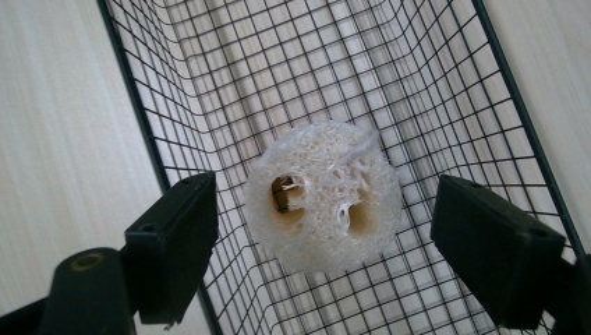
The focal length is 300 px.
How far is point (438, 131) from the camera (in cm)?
19.8
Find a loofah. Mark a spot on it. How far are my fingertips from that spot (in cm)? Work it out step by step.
Where the fingertips would meet: at (318, 185), depth ≈ 11.2 cm
Loofah: at (324, 200), depth ≈ 11.9 cm
Ahead = object depth - fingertip depth = 11.9 - 11.2 = 0.7 cm
Right of the fingertips ≈ 0.3 cm
Down from the fingertips ≈ 0.6 cm
Straight-line distance = √(ahead² + right² + down²) = √(0.7² + 0.3² + 0.6²) = 1.0 cm
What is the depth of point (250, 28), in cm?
20.4
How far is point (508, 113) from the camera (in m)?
0.196
